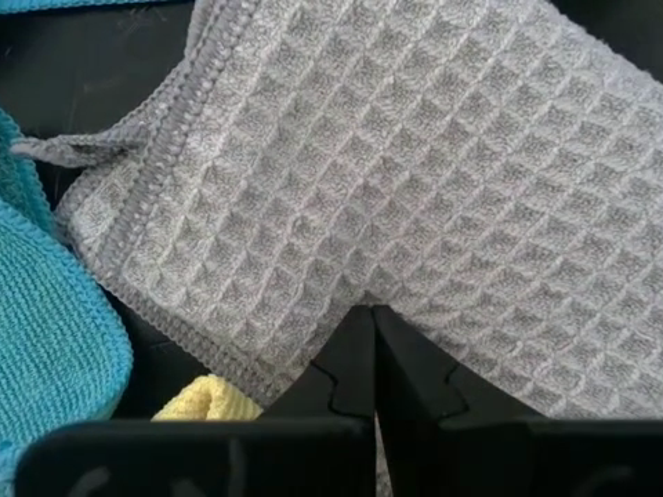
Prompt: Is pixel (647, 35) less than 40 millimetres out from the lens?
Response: no

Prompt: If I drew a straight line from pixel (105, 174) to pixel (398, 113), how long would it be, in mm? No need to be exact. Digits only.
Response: 75

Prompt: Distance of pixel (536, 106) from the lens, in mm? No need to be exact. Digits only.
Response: 101

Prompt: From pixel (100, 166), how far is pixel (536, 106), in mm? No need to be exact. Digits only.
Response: 107

